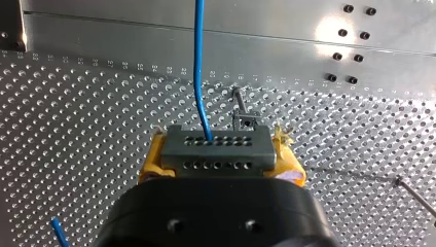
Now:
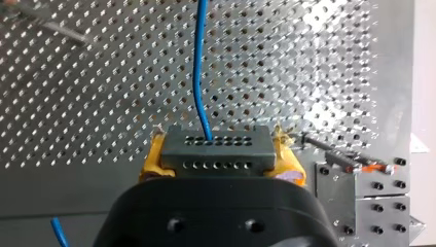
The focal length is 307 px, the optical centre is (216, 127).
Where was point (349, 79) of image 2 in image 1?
out of view
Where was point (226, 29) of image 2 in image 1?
out of view
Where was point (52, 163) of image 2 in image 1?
out of view
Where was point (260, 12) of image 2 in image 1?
out of view
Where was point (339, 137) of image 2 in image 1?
out of view
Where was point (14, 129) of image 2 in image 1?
out of view
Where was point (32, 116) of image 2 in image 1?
out of view
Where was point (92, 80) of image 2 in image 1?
out of view
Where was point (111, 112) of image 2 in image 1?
out of view
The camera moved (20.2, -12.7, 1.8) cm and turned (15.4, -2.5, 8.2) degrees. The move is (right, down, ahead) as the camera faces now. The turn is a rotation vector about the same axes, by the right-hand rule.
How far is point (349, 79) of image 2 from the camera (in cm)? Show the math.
Match in image 1: out of view, so can't triangulate
Depth ≈ 39.3 cm
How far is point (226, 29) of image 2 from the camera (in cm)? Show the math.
Match in image 1: out of view, so can't triangulate
Depth ≈ 38.5 cm
